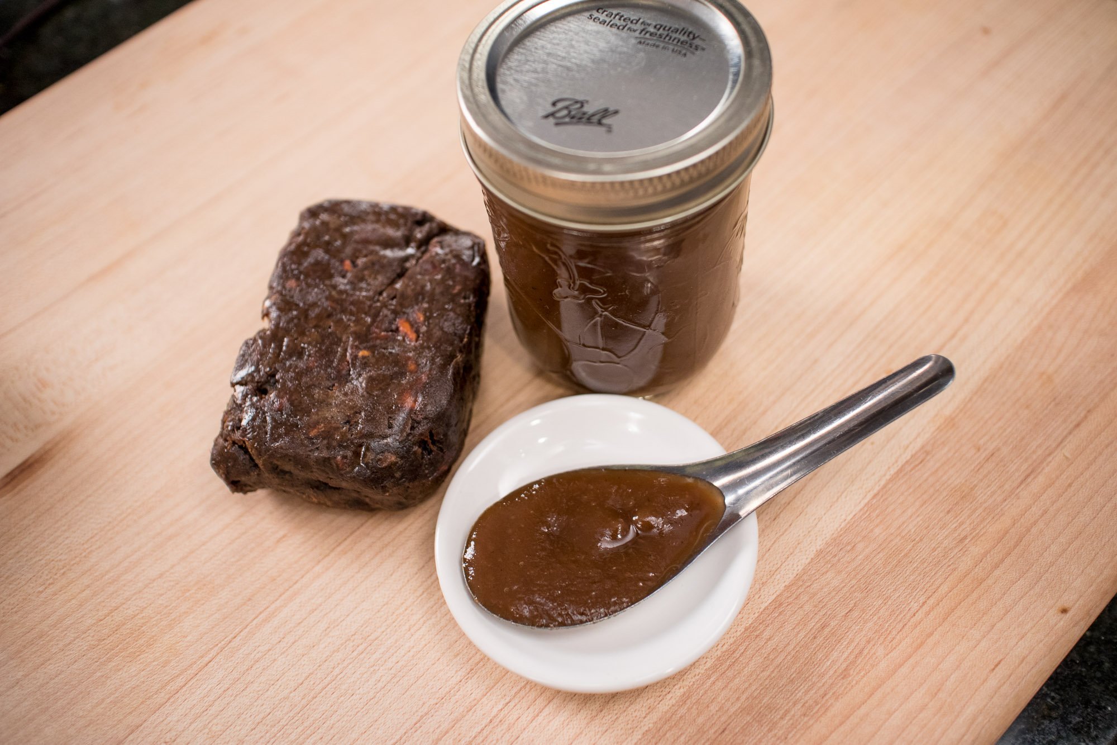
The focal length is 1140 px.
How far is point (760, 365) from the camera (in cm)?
32.7
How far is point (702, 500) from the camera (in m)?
0.279
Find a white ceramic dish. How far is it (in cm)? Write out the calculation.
Position in the image: (633, 627)
Edges: (519, 415), (667, 674)
Span in pixels = sqrt((667 - 519)^2 + (674 - 415)^2) = 298 px
Physical span: about 7.3 cm
Distance = focal length * physical span / span in pixels = 1140 * 7.3 / 298 = 27.9 cm
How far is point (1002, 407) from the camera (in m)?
0.315
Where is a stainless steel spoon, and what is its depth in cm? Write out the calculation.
Position in the image: (805, 445)
Edges: (554, 626), (949, 361)
Span in pixels = sqrt((949 - 554)^2 + (626 - 361)^2) = 476 px
Physical span: about 12.1 cm
Distance = focal length * physical span / span in pixels = 1140 * 12.1 / 476 = 29.0 cm
